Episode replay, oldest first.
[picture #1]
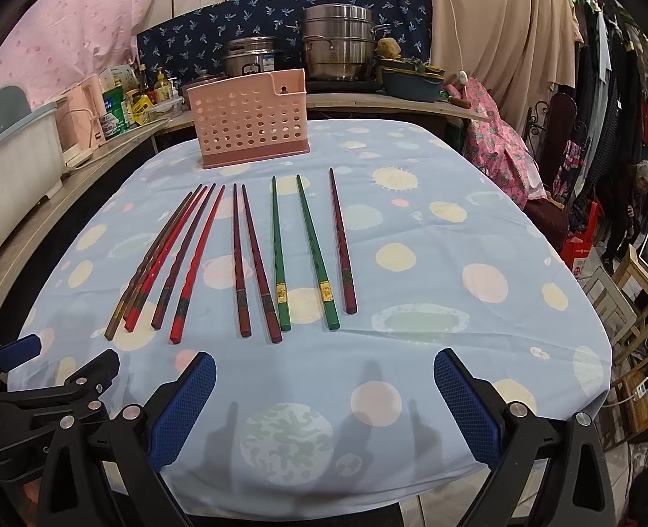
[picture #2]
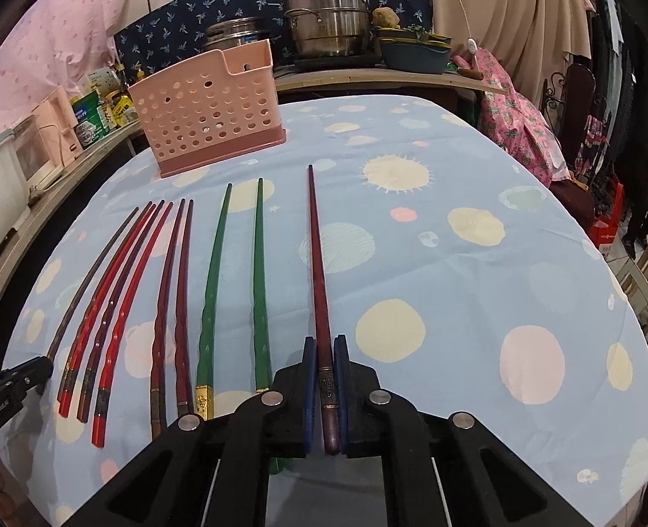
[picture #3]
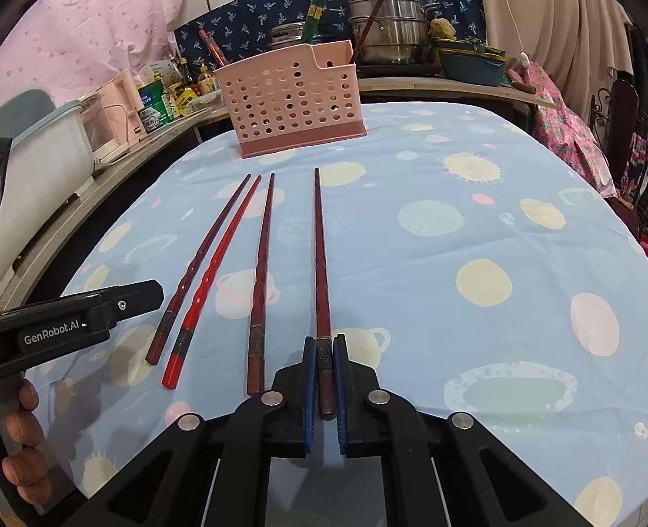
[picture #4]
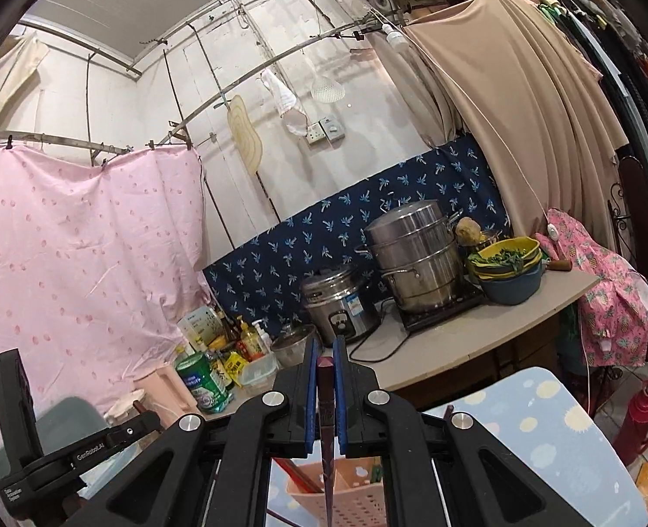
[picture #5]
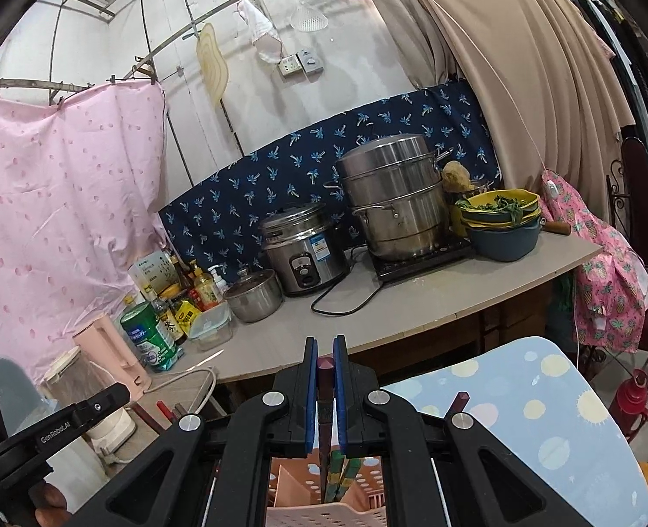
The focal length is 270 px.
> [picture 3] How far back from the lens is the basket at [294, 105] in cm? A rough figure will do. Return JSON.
{"estimate_cm": 31}
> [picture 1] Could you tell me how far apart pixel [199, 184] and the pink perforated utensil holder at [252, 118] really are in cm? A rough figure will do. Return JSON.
{"estimate_cm": 13}
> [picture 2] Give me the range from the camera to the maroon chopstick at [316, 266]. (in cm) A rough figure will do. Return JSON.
{"estimate_cm": 16}
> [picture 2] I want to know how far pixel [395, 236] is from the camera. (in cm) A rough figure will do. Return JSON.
{"estimate_cm": 17}
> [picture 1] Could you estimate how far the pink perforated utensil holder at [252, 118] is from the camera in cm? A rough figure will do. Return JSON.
{"estimate_cm": 36}
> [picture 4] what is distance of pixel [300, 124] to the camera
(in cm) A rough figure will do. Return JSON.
{"estimate_cm": 98}
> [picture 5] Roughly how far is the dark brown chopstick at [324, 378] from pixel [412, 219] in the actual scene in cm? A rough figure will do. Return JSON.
{"estimate_cm": 62}
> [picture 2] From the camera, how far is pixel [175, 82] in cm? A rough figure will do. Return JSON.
{"estimate_cm": 23}
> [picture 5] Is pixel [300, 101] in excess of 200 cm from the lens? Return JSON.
{"estimate": false}
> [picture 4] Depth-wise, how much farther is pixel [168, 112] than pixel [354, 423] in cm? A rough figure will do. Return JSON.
{"estimate_cm": 119}
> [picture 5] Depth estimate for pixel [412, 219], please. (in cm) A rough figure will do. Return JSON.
{"estimate_cm": 65}
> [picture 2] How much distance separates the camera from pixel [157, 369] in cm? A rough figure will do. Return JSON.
{"estimate_cm": 12}
